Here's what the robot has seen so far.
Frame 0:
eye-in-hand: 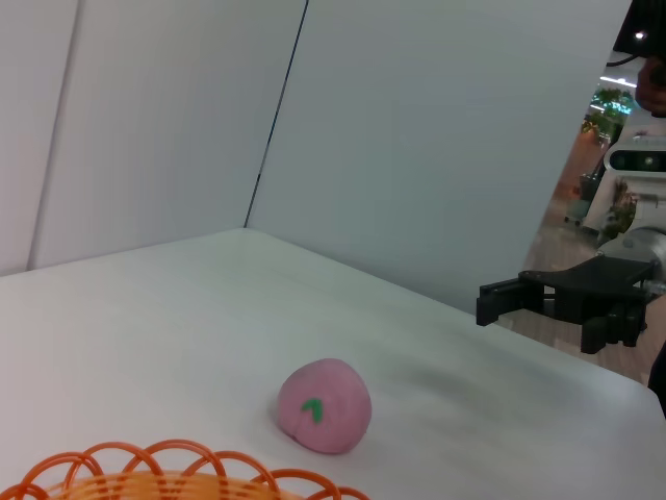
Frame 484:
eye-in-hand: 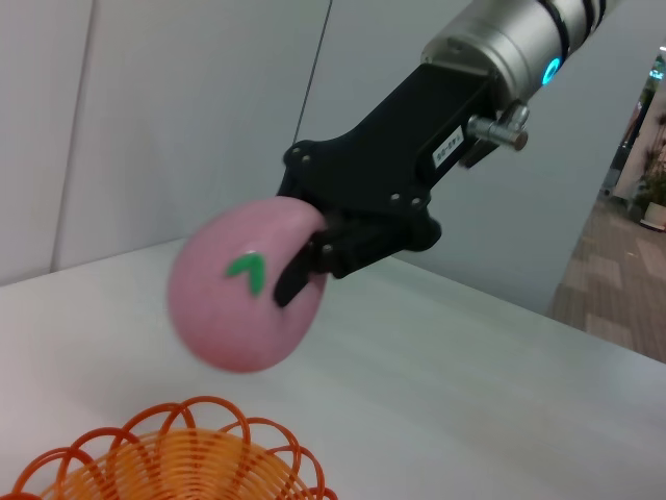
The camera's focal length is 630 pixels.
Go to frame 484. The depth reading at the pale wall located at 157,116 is 58 cm.
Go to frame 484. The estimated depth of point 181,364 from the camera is 45 cm.
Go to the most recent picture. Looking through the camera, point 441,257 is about 84 cm away.
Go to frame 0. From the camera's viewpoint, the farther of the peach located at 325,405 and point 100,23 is point 100,23.
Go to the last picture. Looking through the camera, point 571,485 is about 44 cm away.
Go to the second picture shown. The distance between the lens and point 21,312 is 46 cm.
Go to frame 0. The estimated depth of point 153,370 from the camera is 46 cm.
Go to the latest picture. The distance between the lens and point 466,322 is 68 cm.
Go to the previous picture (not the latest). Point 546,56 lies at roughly 80 cm from the camera.
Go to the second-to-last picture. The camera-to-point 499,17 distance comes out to 80 cm.
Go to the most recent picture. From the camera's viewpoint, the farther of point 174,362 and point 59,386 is point 174,362.
